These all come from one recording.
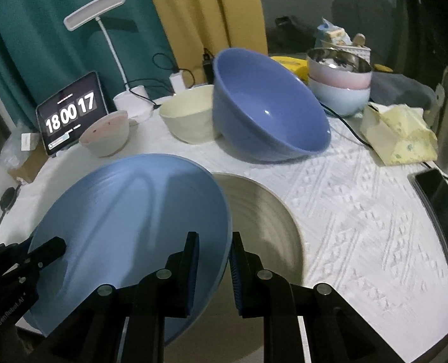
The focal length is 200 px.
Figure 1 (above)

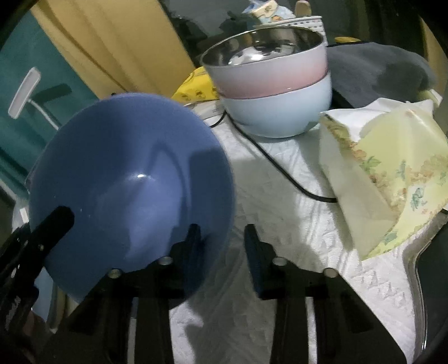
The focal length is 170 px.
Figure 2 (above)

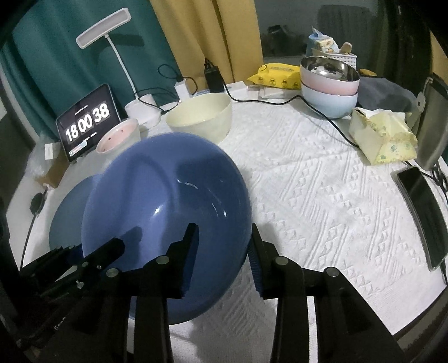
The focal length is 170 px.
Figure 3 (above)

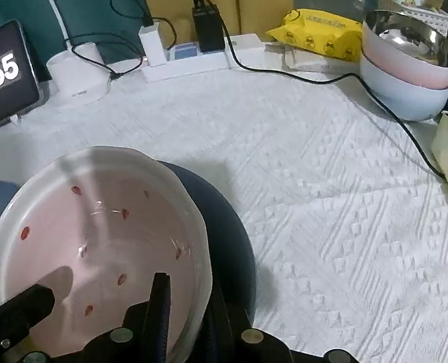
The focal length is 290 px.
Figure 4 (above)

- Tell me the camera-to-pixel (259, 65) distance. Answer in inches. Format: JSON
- {"result_in": 15.5}
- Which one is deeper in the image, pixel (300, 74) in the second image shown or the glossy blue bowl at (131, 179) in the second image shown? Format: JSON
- {"result": "glossy blue bowl at (131, 179) in the second image shown"}
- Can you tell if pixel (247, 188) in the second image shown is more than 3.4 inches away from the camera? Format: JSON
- {"result": true}
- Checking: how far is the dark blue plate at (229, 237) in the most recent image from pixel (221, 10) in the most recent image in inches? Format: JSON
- {"result_in": 15.8}
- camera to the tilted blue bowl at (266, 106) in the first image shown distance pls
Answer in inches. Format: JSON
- {"result_in": 10.4}
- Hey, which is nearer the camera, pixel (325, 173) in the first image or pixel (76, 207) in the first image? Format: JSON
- {"result": "pixel (76, 207) in the first image"}
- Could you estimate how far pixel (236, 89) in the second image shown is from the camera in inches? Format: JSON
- {"result_in": 4.7}
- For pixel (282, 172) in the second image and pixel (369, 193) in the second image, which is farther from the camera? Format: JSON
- {"result": "pixel (282, 172) in the second image"}
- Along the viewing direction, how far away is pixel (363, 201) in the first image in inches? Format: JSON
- {"result_in": 7.0}
